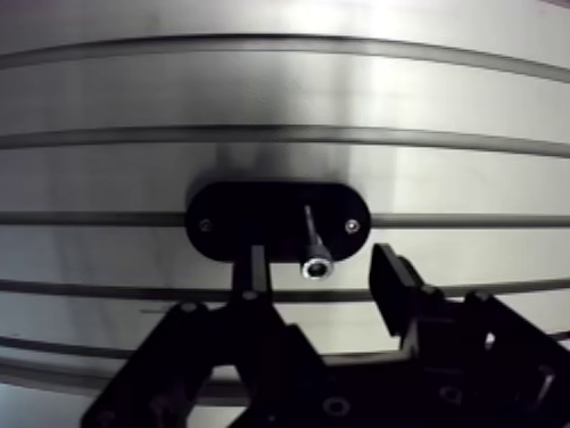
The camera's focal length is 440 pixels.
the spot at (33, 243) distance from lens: 24.6 cm
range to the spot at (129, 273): 25.6 cm
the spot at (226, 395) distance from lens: 28.5 cm
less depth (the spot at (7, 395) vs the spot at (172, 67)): The spot at (172, 67)
